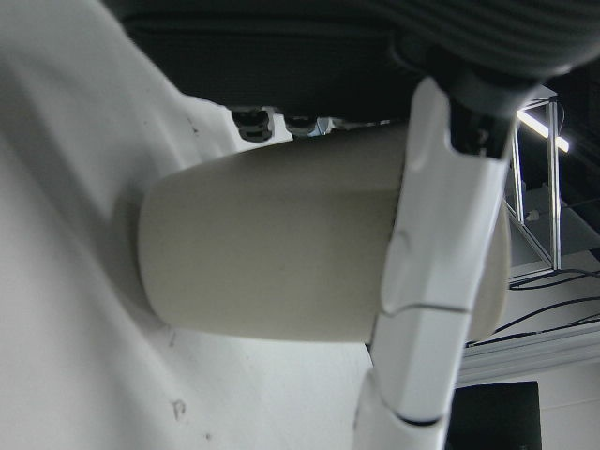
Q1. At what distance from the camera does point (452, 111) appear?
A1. About 68mm

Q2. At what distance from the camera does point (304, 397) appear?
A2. About 300mm

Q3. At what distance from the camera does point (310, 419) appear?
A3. About 302mm

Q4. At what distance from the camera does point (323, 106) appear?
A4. About 98mm

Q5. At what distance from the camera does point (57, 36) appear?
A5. About 137mm

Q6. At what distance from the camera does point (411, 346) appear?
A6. About 81mm

